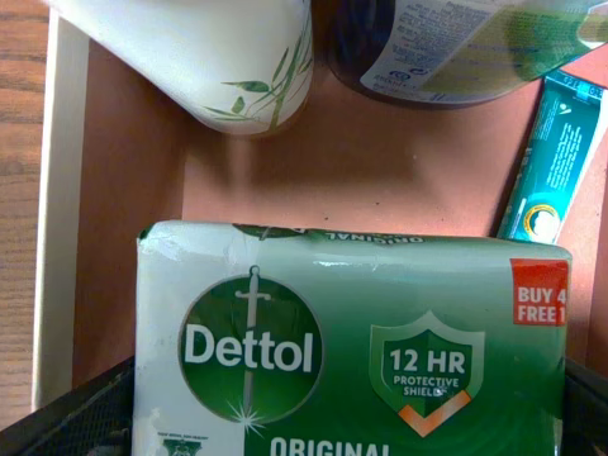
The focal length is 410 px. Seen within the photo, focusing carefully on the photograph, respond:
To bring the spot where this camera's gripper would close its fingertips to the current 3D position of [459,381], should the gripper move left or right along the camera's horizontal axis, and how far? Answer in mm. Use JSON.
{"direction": "right", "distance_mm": 21}

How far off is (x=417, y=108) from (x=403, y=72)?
46mm

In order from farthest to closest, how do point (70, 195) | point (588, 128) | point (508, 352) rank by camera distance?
point (588, 128)
point (70, 195)
point (508, 352)

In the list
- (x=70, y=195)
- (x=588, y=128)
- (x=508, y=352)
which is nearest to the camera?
(x=508, y=352)

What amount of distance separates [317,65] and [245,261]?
12.5 centimetres

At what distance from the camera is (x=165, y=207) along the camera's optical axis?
15.6 centimetres

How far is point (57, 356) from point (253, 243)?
0.054 m

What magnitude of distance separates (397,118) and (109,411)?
0.147 meters

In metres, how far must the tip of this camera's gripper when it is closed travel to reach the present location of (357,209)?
0.094

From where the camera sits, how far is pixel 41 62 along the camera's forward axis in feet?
0.570

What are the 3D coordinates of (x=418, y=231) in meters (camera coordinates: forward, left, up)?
(0.178, -0.051, -0.001)

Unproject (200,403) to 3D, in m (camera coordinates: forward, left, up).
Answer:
(0.075, 0.018, -0.031)

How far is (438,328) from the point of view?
7.1cm

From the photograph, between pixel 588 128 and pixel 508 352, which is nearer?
pixel 508 352

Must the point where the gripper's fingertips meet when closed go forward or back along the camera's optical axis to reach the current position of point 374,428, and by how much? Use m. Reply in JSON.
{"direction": "back", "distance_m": 0.023}

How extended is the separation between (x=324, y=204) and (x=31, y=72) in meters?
0.131

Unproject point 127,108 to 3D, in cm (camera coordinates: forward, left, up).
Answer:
(11.6, 4.8, 3.3)

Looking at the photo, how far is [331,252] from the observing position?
0.242ft

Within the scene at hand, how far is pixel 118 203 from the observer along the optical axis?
115 mm

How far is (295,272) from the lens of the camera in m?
0.073

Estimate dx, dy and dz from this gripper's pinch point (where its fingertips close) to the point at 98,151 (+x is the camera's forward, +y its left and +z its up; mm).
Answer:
(7, 55, 52)

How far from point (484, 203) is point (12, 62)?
20.5cm

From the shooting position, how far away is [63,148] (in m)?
0.090

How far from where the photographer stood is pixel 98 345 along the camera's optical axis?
0.352ft

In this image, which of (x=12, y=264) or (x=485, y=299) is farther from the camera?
(x=12, y=264)

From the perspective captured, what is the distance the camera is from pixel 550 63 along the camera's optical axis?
0.112m

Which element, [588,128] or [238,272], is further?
[588,128]
